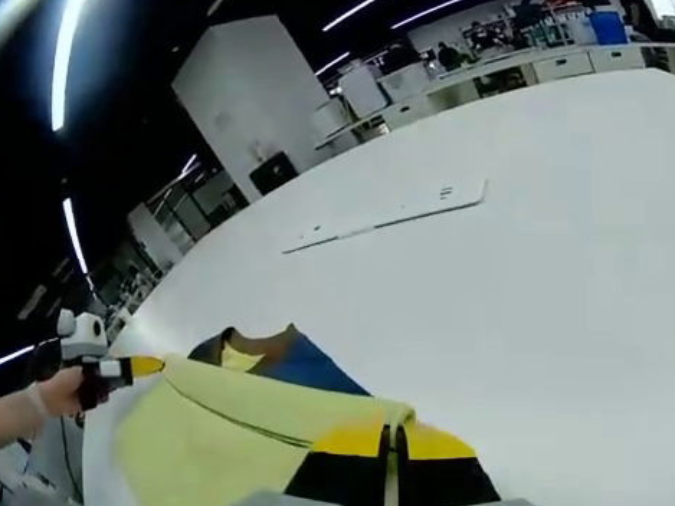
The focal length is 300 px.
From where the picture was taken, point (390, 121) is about 81.5 in away.
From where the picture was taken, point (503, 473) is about 3.2 in away.
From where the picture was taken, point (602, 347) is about 3.5 in away.
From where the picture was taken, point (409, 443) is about 3.2 in away.
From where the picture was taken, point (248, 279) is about 17.6 in away.
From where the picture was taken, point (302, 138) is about 110.0 in away.
